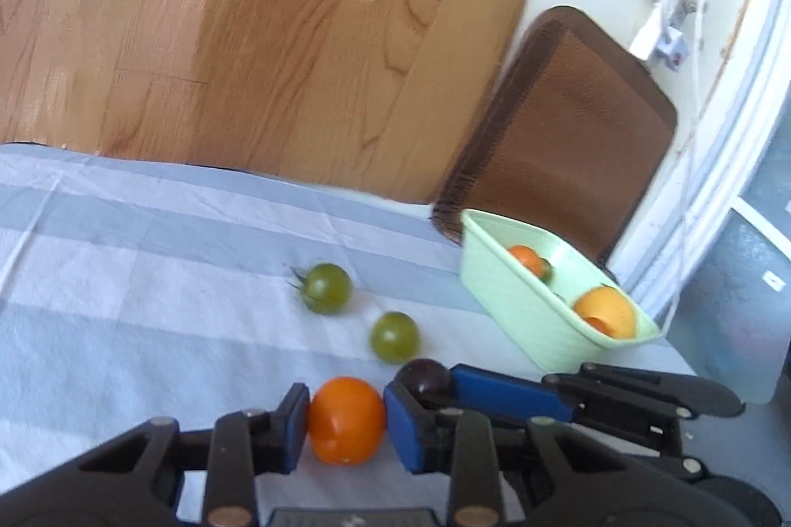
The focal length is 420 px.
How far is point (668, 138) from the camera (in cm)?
47.8
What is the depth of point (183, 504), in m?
0.120
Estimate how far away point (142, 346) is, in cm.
16.7
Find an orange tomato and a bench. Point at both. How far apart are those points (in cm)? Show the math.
Orange tomato: pixel (346, 419), depth ≈ 13.9 cm
Bench: pixel (62, 246), depth ≈ 19.1 cm
Gap in the image plane ≈ 17.5 cm
Depth gap = 19.1 − 13.9 = 5.2 cm
Distance = √(gap in the image plane² + depth gap²) = √(17.5² + 5.2²) = 18.3 cm
